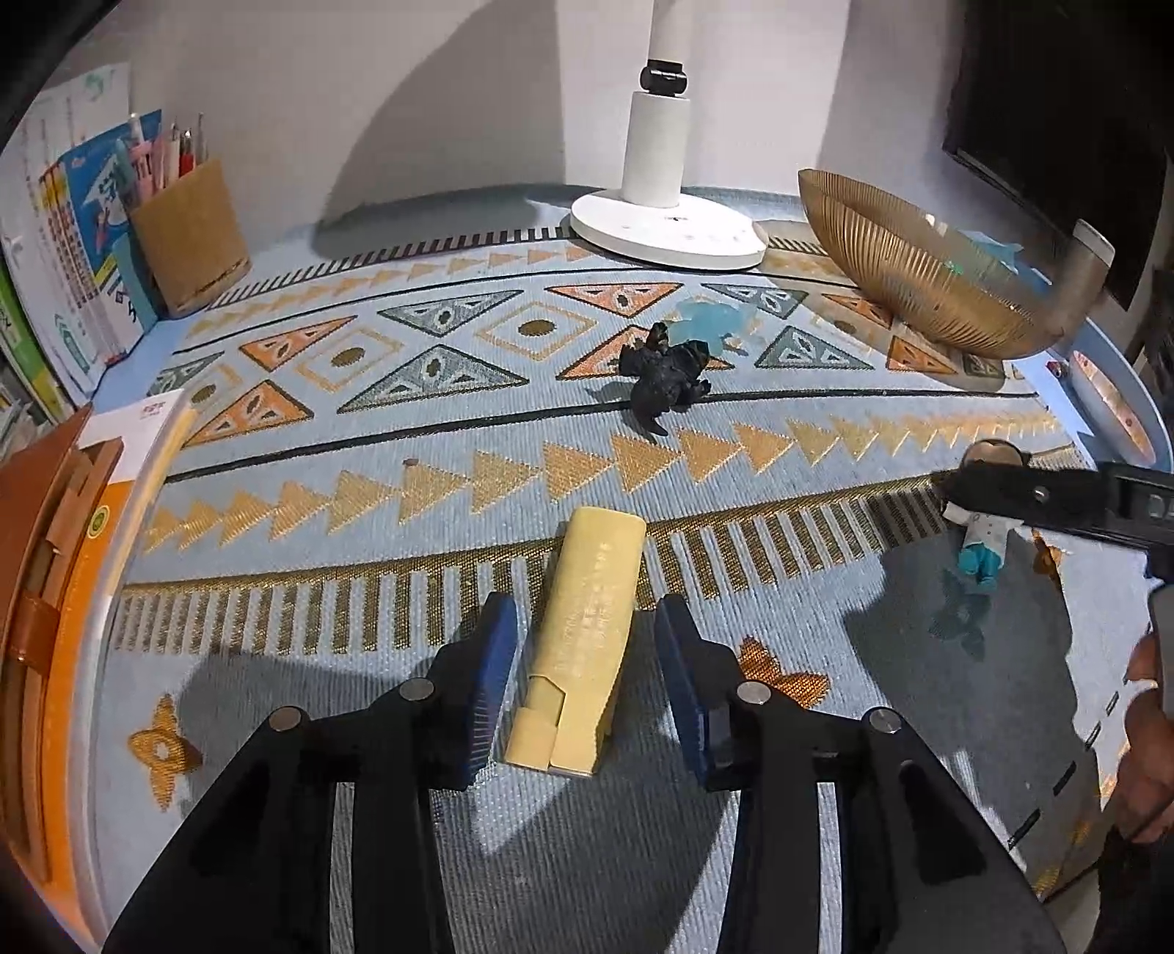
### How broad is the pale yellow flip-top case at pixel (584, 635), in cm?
2.4 centimetres.

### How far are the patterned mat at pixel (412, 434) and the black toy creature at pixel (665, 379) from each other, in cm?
10.4 centimetres.

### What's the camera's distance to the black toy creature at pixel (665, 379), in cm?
17.5 centimetres.

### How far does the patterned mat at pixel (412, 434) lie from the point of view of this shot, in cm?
17.2 centimetres.

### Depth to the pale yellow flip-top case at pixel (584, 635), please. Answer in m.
0.116 metres.

